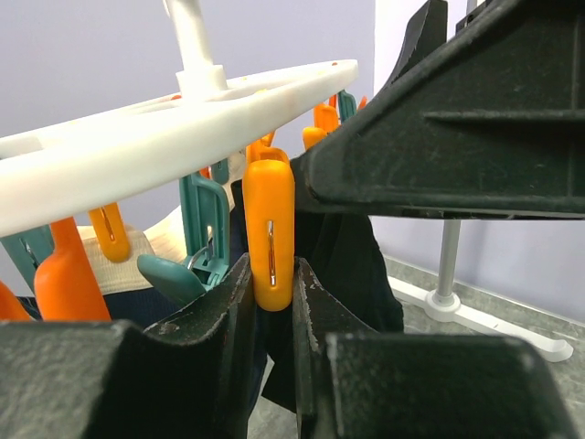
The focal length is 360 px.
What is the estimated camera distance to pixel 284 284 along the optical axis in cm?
12.5

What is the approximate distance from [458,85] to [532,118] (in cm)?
2.0

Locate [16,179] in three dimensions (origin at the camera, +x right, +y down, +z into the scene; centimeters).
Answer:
(-4.7, -0.7, 6.1)

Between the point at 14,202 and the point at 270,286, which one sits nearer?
the point at 14,202

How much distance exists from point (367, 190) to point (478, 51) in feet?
0.154

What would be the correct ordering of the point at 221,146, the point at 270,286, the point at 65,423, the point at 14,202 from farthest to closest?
the point at 270,286 > the point at 221,146 > the point at 14,202 > the point at 65,423

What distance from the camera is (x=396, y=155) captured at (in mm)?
93

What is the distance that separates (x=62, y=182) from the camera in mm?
65

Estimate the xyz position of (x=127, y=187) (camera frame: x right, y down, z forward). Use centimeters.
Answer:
(-3.3, -0.7, 7.1)

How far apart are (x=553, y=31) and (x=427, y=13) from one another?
8.5 centimetres

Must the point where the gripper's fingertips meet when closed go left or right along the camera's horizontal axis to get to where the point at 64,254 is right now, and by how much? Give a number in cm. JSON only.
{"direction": "left", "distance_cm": 7.9}

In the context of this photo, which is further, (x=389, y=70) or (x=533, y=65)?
(x=389, y=70)

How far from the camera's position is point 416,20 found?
175 mm

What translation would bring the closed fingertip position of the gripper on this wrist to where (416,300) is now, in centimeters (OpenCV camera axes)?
(23.5, 12.6, 50.4)

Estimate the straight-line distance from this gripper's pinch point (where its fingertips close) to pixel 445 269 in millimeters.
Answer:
511

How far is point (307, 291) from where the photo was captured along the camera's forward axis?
0.102m

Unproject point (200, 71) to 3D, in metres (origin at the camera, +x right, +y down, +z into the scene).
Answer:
(-0.039, -0.064, 0.152)

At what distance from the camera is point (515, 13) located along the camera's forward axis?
0.091m

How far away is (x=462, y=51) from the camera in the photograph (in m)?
0.091

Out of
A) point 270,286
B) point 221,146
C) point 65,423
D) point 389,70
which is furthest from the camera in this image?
point 389,70

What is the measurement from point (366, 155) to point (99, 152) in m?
0.061

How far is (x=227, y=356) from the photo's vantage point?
71mm

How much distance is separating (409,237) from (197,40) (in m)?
0.728

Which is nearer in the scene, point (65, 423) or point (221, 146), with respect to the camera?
point (65, 423)

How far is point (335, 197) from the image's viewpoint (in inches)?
3.61

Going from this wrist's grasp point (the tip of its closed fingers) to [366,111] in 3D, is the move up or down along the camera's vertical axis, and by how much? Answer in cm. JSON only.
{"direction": "up", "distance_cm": 4.6}
